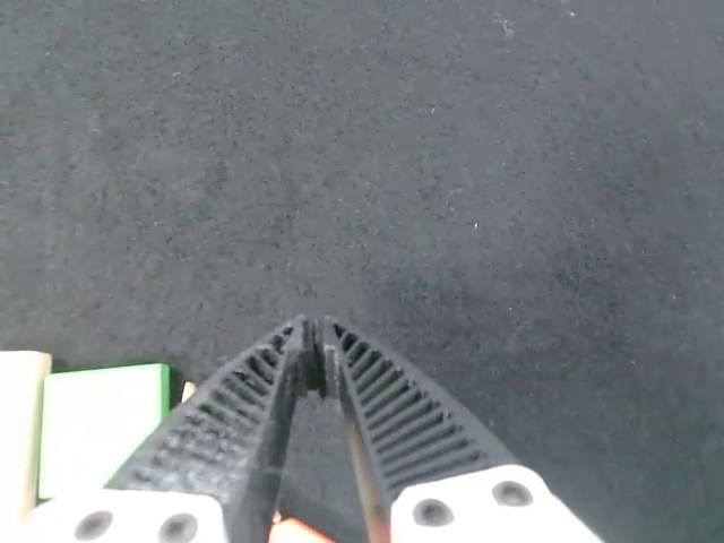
depth of point (x=49, y=169)
(Unit: cm) Number only.
18.7
I'd like the distance from the camera to point (x=493, y=330). (Unit: cm) Number only.
17.2
What is the distance between point (x=49, y=169) and point (x=695, y=309), measured point to point in cm? Number only.
23.2
What's the extra depth of point (x=668, y=60) beyond point (x=695, y=309) in cm? Number only.
2.8
what is distance between point (x=474, y=411) and point (x=267, y=285)
(Unit: cm) Number only.
8.0
Depth of point (x=267, y=285) from the viewer in cm? Number only.
17.6
What depth does the camera see point (x=551, y=218) at in cm? Number only.
18.4
How much distance lies between point (x=551, y=218) and point (x=493, y=330), point to point in cm? Number only.
4.7
